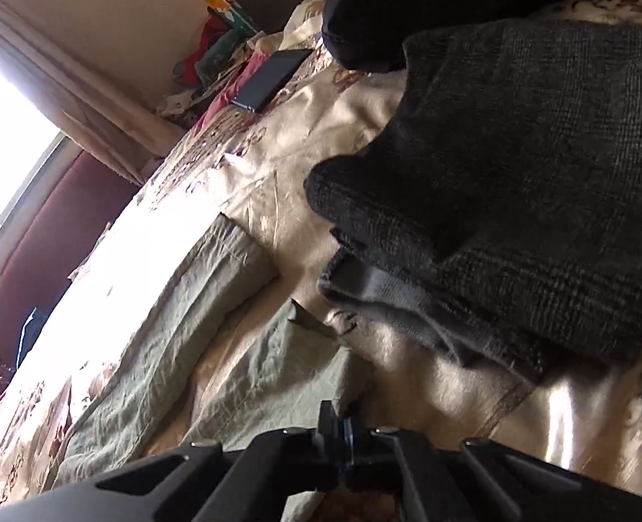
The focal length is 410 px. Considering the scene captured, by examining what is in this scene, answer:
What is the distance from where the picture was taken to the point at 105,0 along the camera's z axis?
1562 mm

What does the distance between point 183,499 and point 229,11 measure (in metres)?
1.747

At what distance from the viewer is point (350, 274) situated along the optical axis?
231 mm

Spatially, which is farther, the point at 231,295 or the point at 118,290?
the point at 118,290

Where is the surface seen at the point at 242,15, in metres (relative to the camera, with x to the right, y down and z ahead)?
(-0.306, -0.963, 1.412)

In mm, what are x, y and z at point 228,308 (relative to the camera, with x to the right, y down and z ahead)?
(-72, 36, 319)

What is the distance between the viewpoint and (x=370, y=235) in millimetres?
194

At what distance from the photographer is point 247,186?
489 millimetres

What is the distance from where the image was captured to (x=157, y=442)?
0.290 meters

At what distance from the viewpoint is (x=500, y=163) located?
199 millimetres

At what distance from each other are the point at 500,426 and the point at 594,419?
40 millimetres

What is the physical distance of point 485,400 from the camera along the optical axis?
0.160 metres

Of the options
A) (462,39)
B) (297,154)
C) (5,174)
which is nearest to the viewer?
(462,39)

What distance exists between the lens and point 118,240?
93.6cm

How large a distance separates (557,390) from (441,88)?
0.682 feet

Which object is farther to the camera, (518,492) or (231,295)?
(231,295)

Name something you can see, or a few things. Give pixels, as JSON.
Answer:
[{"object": "pants", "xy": [251, 360]}]

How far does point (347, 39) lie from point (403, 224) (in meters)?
0.255
